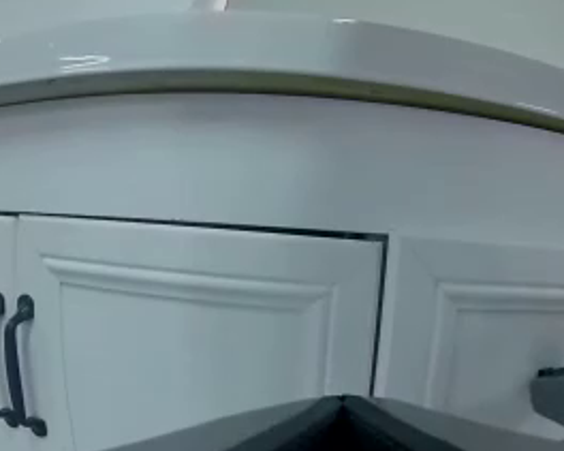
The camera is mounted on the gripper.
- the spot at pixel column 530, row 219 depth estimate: 0.190 metres
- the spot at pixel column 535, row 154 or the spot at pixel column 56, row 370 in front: the spot at pixel column 535, row 154
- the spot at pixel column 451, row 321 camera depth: 0.191 metres
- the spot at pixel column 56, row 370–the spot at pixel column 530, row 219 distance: 0.385 metres
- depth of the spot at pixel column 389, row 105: 0.205 metres
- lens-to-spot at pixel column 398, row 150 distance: 0.203 metres
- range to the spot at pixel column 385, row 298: 0.199 metres
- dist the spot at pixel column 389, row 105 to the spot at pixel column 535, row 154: 0.116 metres
